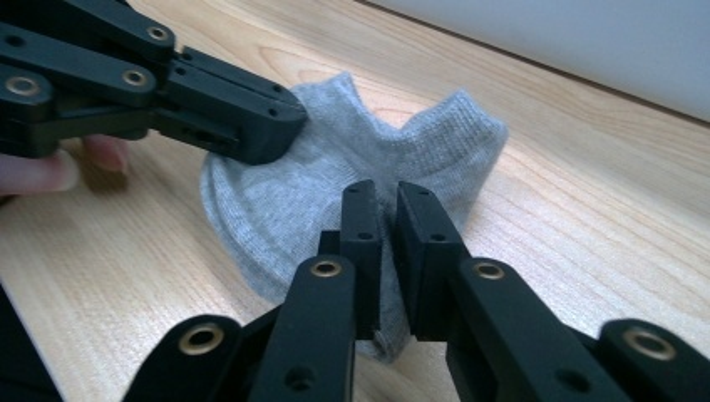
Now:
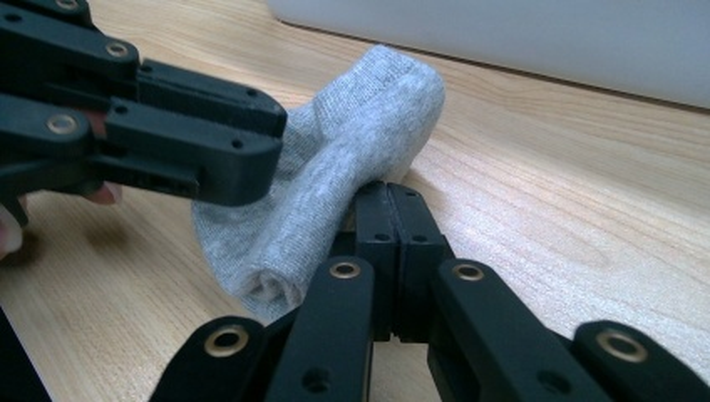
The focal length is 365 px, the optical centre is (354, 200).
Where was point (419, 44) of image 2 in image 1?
[498, 41]
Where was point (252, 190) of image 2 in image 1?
moved
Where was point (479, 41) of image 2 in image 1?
[573, 48]
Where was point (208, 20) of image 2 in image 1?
out of view
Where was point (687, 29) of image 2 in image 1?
out of view
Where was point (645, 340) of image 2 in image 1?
on the gripper
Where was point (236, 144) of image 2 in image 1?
moved
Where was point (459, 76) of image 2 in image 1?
[540, 83]
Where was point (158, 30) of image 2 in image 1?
out of view
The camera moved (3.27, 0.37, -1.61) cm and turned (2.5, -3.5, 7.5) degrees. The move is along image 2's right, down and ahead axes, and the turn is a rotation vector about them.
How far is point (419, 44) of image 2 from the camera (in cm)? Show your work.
Match in image 1: (498, 41)
Lens distortion: small
Corrected for the turn = (498, 41) rotated by (-2.5, 3.5, -7.5) degrees = (500, 37)
Disparity in x = 500 - 419 = 81 px
Pixels from centre = 500 - 354 = 146 px
Depth = (focal length × move right - pixels from centre × move ahead) / disparity = (365 × 3.27 - 146 × (-1.61)) / 81 = (1193.55 - (-235.06)) / 81 = 1428.61 / 81 = 17.6 cm
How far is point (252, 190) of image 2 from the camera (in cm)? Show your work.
Match in image 1: it moved, so can't triangulate
Depth by eye ≈ 9.2 cm
